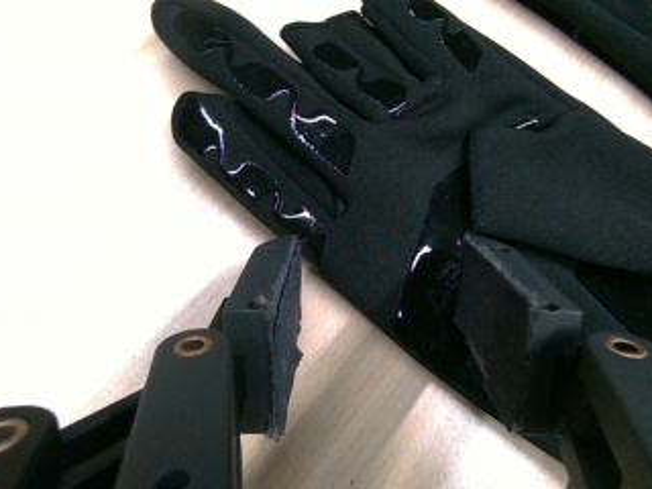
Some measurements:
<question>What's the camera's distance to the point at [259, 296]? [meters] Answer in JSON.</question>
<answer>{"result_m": 0.071}</answer>
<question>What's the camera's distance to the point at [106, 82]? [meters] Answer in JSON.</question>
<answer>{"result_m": 0.133}</answer>
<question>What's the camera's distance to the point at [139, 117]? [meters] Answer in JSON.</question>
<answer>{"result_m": 0.130}</answer>
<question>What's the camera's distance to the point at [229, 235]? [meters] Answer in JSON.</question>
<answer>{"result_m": 0.119}</answer>
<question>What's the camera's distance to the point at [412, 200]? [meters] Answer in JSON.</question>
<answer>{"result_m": 0.106}</answer>
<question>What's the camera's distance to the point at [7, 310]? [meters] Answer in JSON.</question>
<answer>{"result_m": 0.108}</answer>
